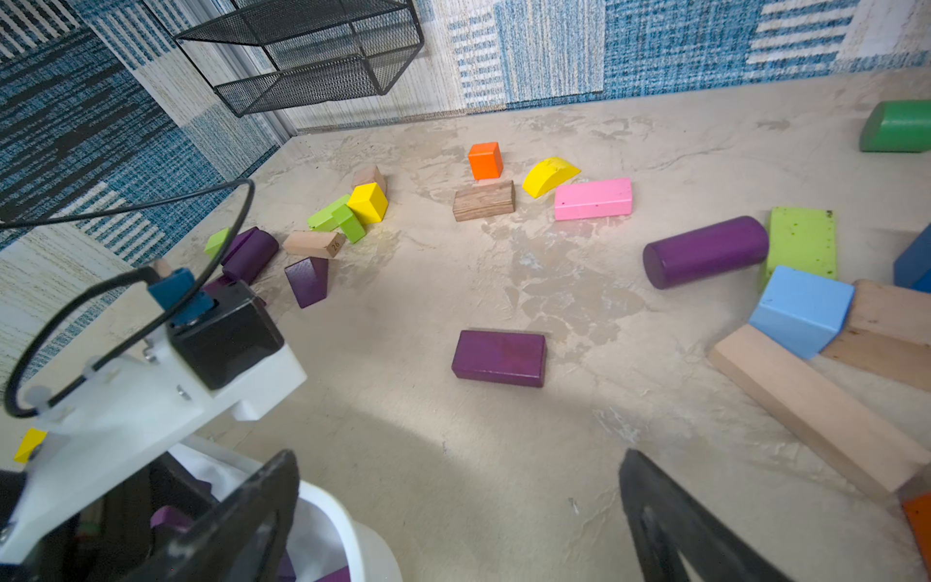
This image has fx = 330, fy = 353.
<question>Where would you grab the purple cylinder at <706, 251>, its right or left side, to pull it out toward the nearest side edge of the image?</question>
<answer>Right</answer>
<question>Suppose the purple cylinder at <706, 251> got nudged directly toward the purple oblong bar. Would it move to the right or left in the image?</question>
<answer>Left</answer>
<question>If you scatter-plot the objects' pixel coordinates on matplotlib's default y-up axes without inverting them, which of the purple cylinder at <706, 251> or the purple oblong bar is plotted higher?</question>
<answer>The purple oblong bar</answer>
